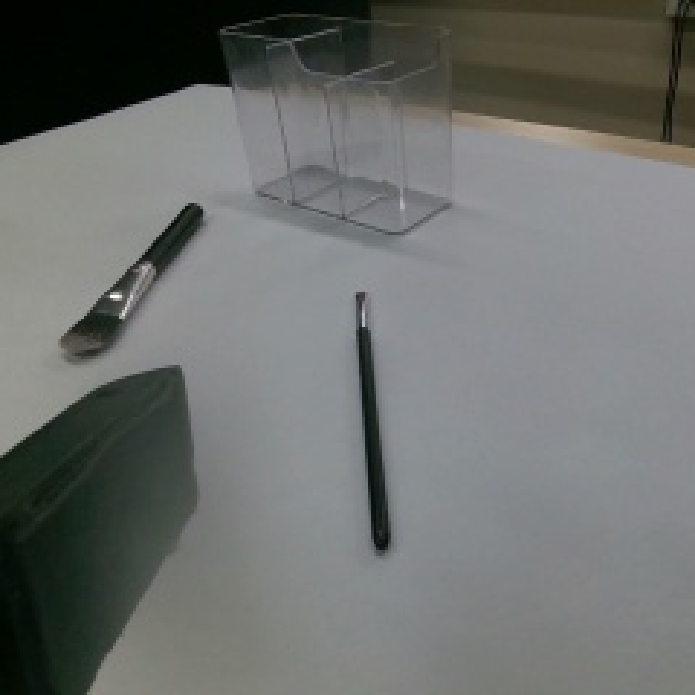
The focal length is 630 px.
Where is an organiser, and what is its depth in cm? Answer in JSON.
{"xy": [340, 79], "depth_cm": 32.0}
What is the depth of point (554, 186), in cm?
40.7
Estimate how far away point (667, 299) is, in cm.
29.6
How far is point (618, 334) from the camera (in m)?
0.275
